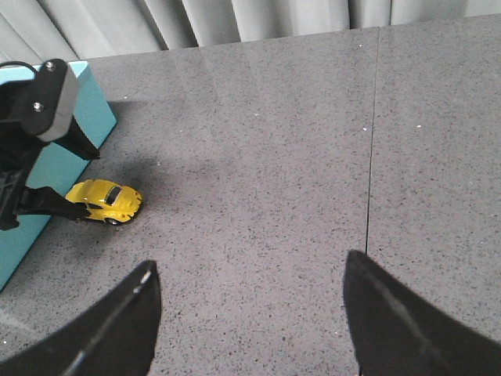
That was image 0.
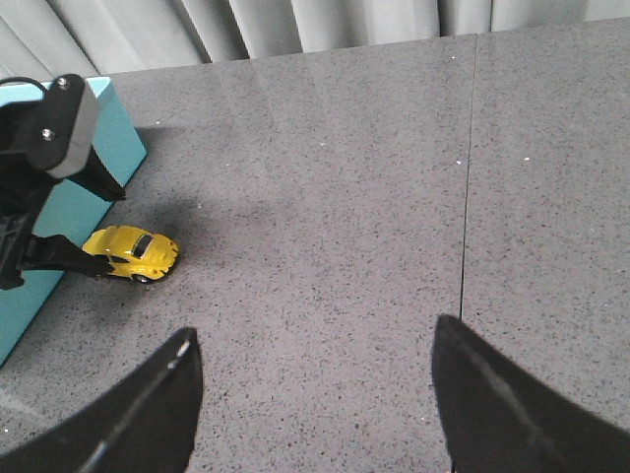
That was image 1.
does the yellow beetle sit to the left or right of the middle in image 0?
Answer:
Left.
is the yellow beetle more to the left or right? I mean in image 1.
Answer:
Left.
